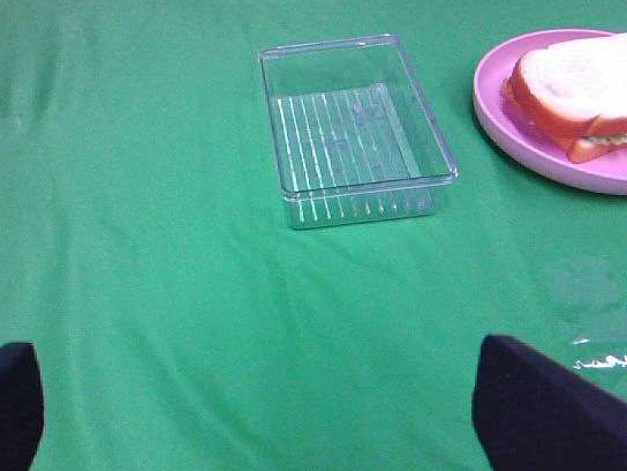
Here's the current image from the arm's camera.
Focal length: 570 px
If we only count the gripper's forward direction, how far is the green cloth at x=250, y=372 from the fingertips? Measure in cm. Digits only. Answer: 22.6
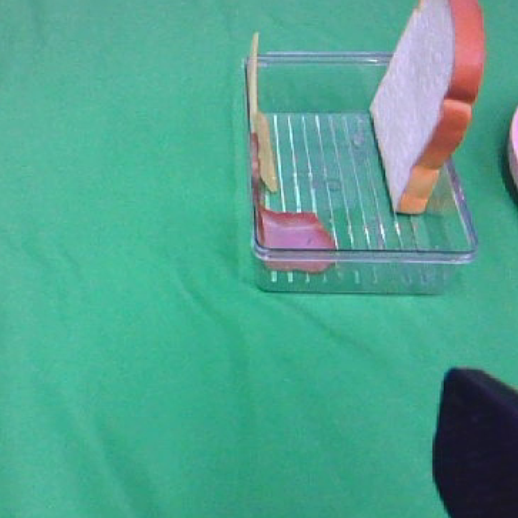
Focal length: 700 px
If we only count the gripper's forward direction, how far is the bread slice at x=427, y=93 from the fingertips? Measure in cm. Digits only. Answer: 35.0
